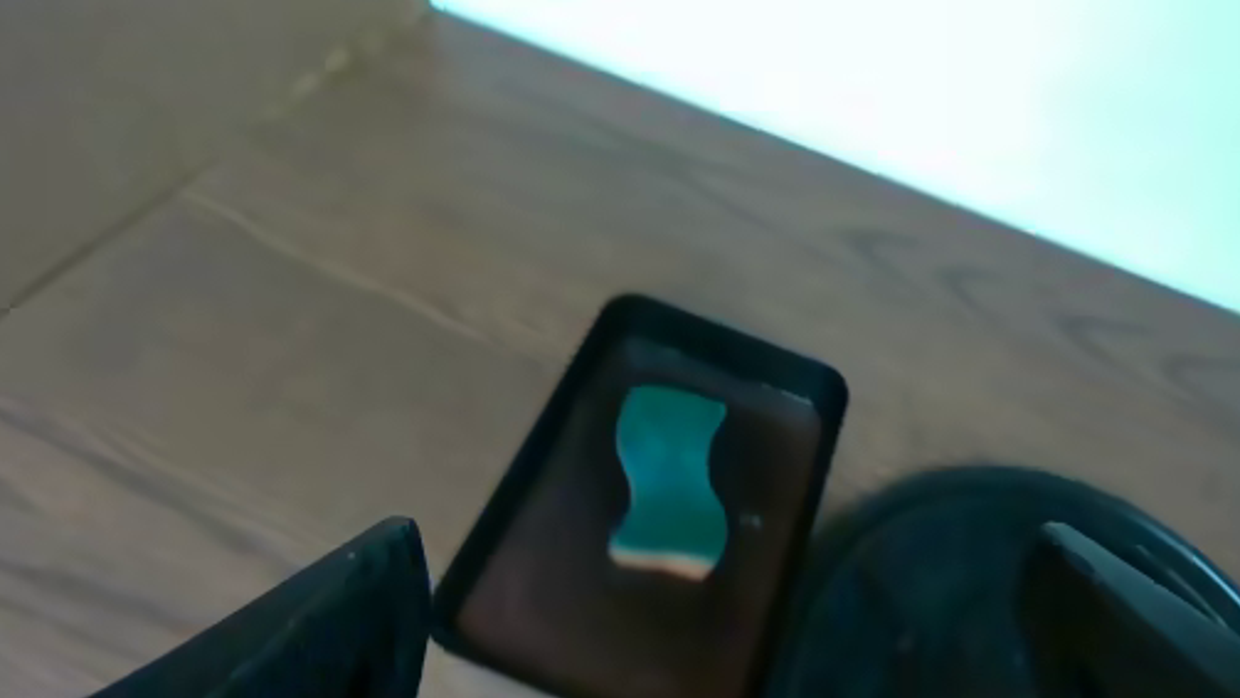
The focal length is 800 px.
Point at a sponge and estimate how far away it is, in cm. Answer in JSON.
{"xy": [666, 482], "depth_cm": 50.4}
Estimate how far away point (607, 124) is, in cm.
76.5
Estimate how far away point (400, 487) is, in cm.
50.4
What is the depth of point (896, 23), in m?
0.672
